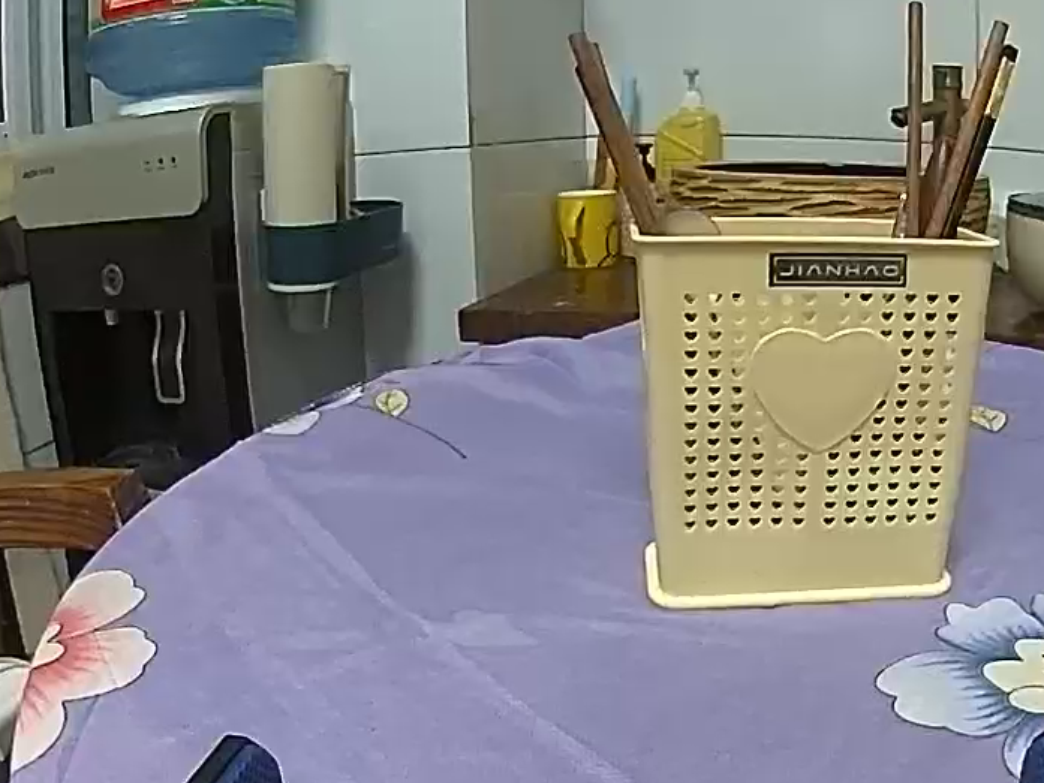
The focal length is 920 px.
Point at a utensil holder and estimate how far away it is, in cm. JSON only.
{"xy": [808, 349], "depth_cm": 34.3}
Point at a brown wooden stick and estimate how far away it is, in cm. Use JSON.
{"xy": [634, 180], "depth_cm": 37.1}
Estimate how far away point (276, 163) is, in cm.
83.2
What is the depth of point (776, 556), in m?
0.380
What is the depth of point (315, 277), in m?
0.877
